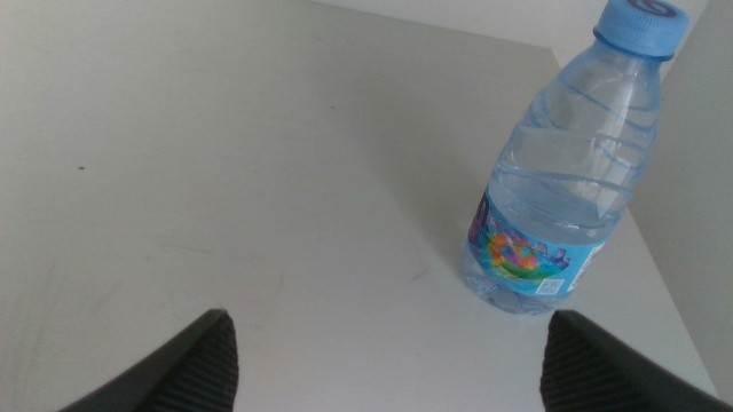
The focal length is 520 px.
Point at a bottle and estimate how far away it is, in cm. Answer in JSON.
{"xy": [574, 156], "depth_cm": 22.8}
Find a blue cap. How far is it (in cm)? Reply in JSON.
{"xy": [643, 24], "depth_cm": 19.5}
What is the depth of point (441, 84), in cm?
48.7
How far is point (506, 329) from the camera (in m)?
0.285
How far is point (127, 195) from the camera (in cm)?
30.6
